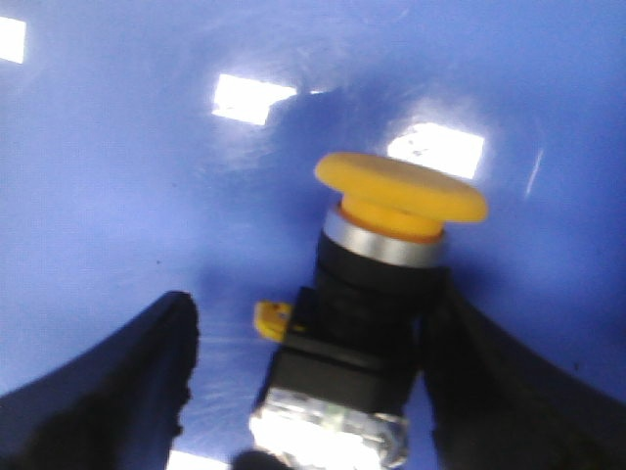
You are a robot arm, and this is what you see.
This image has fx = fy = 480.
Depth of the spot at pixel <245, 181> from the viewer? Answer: About 5.1 inches
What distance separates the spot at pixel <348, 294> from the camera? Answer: About 4.0 inches
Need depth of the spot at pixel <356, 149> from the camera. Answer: About 5.0 inches
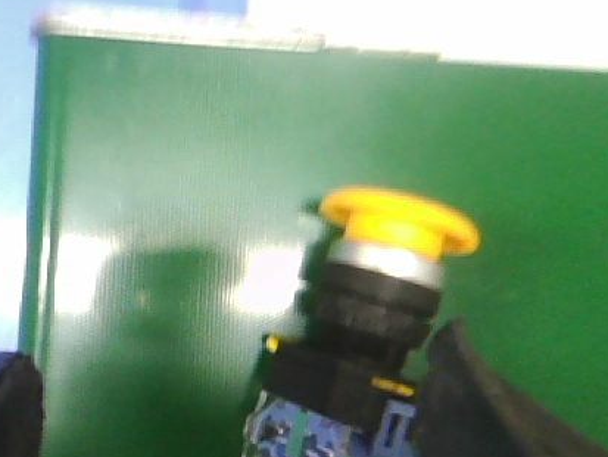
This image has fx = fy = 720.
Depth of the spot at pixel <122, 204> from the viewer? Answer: About 7.5 inches
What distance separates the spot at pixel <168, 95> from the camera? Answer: About 7.6 inches
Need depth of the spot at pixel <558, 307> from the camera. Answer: About 8.1 inches
